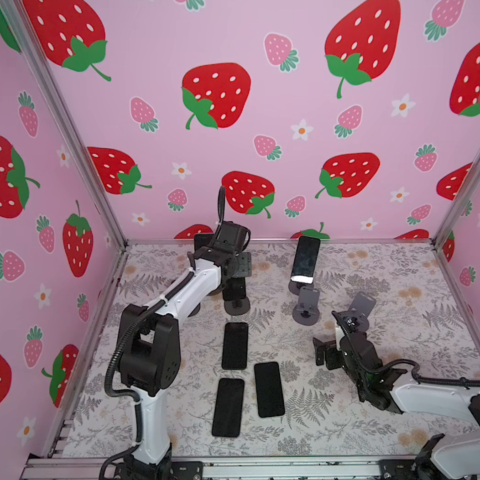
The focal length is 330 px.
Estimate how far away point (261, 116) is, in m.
0.929
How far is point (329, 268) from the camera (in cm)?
115.9
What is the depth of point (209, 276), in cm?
65.1
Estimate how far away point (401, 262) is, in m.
1.180
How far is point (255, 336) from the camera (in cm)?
98.7
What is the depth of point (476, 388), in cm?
50.0
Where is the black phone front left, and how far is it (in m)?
(236, 338), 0.982 m
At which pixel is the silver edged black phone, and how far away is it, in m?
(270, 401), 0.875 m
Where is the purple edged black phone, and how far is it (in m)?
(229, 406), 0.863 m
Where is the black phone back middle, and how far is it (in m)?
(202, 240), 1.006 m
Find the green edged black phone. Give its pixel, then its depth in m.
(304, 268), 1.037 m
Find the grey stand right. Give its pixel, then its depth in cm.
(363, 304), 95.1 cm
